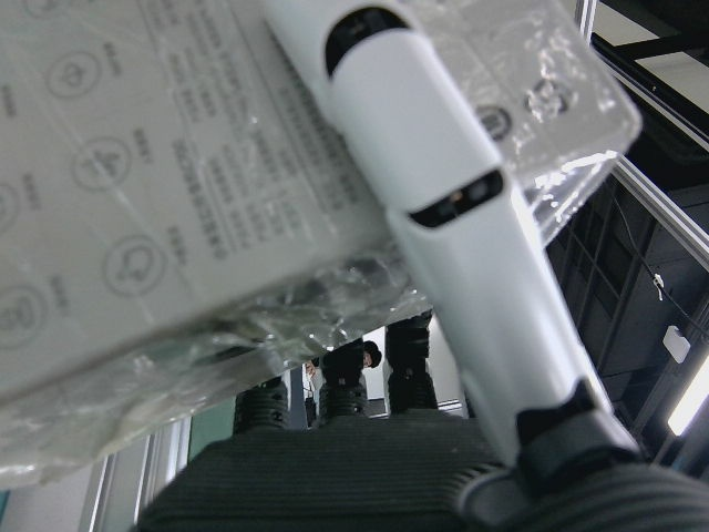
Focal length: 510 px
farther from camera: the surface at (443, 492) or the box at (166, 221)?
the box at (166, 221)
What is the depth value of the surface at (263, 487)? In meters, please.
about 0.132 m
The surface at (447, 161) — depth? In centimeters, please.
about 9.8 cm
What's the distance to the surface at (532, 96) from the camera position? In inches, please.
about 4.8 in
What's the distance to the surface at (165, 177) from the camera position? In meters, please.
about 0.151 m
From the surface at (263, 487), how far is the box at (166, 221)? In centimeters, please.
about 7.3 cm
